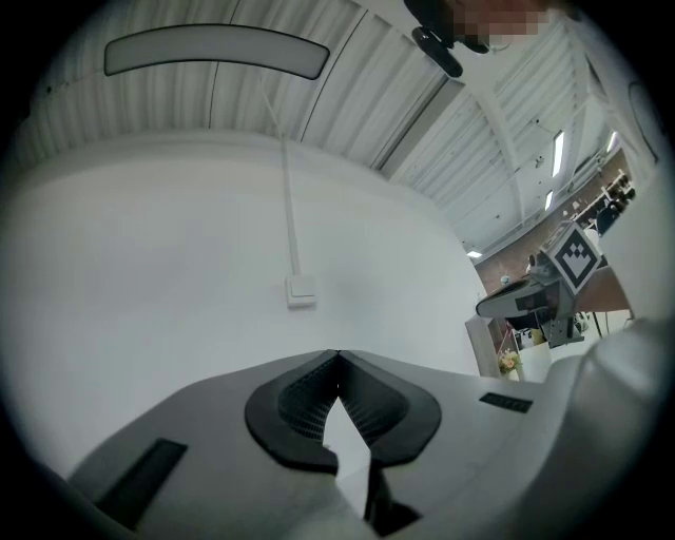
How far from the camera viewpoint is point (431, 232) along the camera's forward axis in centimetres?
133.0

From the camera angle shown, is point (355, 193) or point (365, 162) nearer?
point (355, 193)

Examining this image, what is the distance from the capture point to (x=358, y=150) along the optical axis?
1.294 m

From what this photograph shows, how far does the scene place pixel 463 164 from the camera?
155.9 centimetres

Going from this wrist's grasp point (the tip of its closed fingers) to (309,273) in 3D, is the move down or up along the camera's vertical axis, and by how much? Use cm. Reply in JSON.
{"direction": "up", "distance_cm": 4.2}

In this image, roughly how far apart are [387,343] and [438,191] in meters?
2.403

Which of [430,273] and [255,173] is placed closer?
[255,173]

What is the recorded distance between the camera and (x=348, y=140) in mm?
1192

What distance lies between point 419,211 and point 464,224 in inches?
100.52

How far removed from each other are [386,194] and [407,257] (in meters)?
0.679

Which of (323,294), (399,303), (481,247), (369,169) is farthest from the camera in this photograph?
(481,247)

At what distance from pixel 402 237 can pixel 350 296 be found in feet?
2.073

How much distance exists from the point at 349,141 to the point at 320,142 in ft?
0.878

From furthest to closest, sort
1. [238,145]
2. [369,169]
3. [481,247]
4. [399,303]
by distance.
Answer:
[481,247] → [369,169] → [238,145] → [399,303]

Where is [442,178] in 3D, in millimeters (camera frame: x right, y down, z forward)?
(1414, -1253, 1774)

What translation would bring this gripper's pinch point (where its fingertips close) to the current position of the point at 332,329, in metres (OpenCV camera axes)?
(-0.027, 0.133, 0.372)

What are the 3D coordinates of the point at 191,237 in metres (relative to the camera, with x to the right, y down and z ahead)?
(-0.479, -0.106, 0.403)

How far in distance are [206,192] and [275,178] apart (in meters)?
0.344

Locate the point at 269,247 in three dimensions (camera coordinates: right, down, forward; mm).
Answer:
(-240, -80, 522)

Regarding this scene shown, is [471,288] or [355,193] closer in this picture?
[355,193]

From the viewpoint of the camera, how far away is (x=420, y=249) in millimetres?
1033

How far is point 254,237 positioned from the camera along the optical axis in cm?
51.3

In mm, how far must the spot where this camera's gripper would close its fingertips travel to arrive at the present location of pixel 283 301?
391

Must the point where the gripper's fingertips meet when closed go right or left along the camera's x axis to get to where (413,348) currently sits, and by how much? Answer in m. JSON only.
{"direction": "right", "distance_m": 0.304}

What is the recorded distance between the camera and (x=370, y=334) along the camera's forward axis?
0.533 meters

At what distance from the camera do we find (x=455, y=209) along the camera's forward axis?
2.439 metres

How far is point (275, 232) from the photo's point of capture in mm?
562
